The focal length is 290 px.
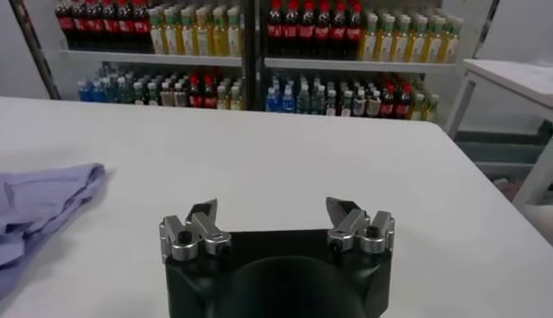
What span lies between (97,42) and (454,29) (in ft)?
5.429

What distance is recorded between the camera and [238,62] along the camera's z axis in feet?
4.390

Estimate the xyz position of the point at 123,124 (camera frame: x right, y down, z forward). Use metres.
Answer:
(-0.308, -0.076, 0.564)

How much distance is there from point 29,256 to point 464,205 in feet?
1.726

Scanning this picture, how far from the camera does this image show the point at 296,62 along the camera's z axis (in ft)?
4.303

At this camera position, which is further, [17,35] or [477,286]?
[17,35]

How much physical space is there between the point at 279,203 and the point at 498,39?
83.45 inches

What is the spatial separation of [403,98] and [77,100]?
5.497 ft

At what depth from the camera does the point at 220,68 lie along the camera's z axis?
62.12 inches

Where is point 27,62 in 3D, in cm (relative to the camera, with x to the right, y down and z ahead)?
(-181.0, -71.6, 204.2)

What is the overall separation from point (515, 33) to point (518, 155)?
87.9cm

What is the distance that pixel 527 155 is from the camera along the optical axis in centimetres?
209.7

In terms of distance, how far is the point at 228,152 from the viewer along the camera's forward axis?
0.485m

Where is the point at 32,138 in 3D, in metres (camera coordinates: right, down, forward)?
(-0.439, -0.042, 0.505)

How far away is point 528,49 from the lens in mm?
1799

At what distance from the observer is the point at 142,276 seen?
0.283 metres

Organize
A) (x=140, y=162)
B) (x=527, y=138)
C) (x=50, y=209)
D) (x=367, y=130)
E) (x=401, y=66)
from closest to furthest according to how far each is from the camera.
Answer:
(x=50, y=209)
(x=140, y=162)
(x=367, y=130)
(x=401, y=66)
(x=527, y=138)

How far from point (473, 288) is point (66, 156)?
22.92 inches

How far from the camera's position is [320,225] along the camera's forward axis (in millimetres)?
348

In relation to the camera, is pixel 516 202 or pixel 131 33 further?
pixel 131 33

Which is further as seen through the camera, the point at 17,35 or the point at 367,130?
the point at 17,35

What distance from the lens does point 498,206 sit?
39.0 cm

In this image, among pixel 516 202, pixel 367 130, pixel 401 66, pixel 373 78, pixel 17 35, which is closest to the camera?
pixel 367 130
